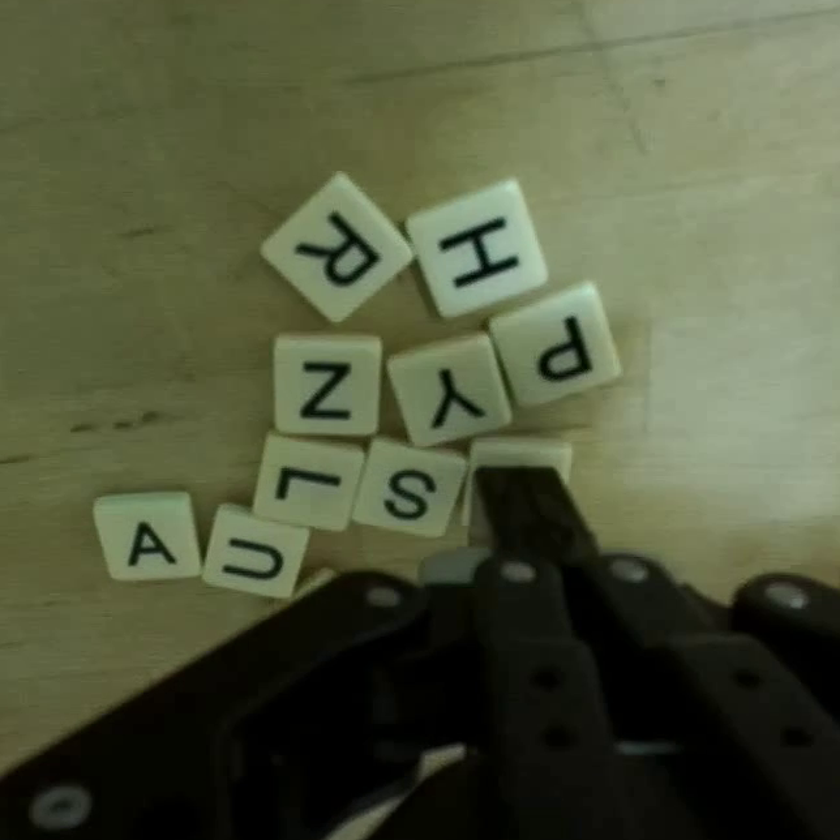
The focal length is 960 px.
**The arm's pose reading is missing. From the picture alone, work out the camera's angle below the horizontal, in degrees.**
59 degrees

